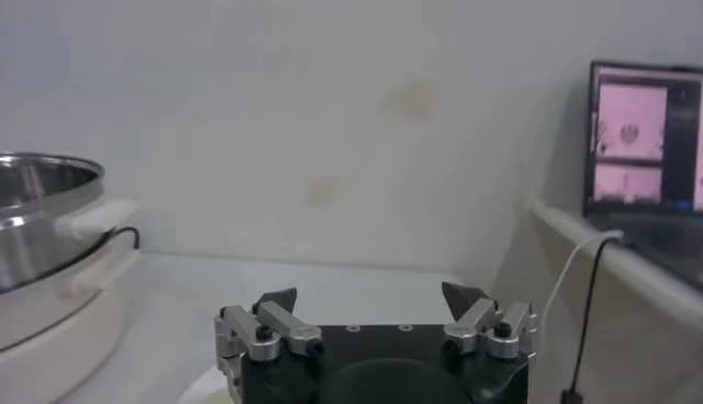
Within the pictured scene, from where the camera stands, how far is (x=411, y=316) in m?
0.56

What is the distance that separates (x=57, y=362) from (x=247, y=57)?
0.48 metres

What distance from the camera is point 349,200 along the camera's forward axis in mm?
671

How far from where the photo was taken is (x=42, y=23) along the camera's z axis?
579 mm

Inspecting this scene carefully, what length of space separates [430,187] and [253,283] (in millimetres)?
358

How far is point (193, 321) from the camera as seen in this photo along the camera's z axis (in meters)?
0.52

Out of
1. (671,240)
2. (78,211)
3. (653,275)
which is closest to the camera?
(78,211)

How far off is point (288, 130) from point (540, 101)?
43.7cm

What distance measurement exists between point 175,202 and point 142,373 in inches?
13.21

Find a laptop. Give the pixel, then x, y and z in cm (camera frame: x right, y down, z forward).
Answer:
[647,143], at (46.6, -10.4, 56.9)

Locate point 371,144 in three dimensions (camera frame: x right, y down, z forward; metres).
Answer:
(0.031, -0.113, 0.638)

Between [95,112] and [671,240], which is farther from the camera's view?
[95,112]

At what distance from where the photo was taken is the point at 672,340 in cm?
36.6

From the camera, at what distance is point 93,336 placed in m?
0.41

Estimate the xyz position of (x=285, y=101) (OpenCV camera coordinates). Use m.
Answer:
(-0.118, -0.182, 0.614)

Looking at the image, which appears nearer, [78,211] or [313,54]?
[78,211]

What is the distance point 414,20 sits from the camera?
1.883 ft

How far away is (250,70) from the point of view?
598 millimetres
